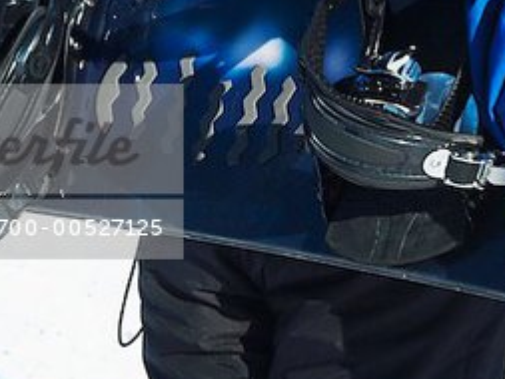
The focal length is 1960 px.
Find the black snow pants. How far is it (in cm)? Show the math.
Location: (316, 350)
Edges: (144, 326), (504, 370)
Apparent size = sqrt((504 - 144)**2 + (370 - 326)**2) = 363 px
Physical size ~ 39.7 cm
Depth = focal length * physical size / apparent size = 1960 * 39.7 / 363 = 214.4 cm
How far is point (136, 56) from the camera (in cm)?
222.3
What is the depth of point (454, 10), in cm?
198.2
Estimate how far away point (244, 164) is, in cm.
217.2
